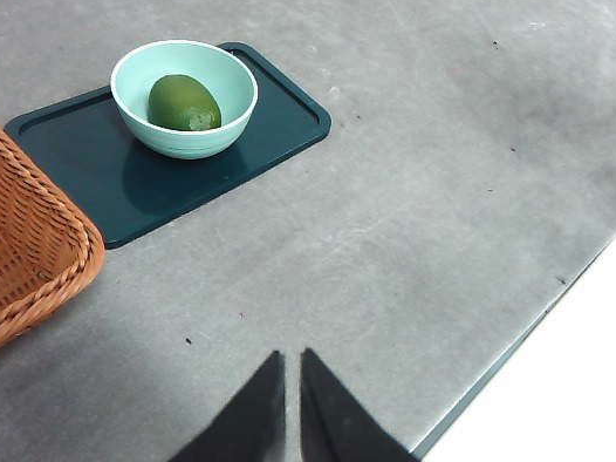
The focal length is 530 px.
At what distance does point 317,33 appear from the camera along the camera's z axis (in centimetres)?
64.4

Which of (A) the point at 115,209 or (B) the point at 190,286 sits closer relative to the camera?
(B) the point at 190,286

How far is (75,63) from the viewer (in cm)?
53.7

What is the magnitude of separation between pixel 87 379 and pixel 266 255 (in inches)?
6.30

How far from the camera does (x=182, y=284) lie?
0.401 meters

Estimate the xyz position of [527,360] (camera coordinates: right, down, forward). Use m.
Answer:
(0.169, 0.100, 0.415)

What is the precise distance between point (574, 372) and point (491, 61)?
1.335ft

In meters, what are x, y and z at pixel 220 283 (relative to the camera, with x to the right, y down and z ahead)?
(-0.067, 0.040, 0.408)

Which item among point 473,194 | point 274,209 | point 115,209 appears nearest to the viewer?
point 115,209

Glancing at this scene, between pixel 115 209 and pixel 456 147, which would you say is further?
pixel 456 147

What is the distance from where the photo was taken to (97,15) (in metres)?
0.592

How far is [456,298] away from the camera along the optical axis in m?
0.437

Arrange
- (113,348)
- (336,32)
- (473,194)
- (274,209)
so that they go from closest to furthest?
(113,348) < (274,209) < (473,194) < (336,32)

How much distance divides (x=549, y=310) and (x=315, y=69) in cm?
34.6

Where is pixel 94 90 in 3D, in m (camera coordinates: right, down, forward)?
(-0.204, -0.134, 0.506)

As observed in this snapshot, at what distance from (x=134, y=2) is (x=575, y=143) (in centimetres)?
52.3

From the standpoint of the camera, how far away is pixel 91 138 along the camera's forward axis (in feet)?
1.553

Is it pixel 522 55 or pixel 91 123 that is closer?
pixel 91 123

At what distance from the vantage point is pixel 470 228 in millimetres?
487

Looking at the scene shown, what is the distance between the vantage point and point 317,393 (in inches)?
3.86

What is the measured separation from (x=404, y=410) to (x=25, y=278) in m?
0.282

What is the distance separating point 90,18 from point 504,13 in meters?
0.540

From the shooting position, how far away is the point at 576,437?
38.3cm
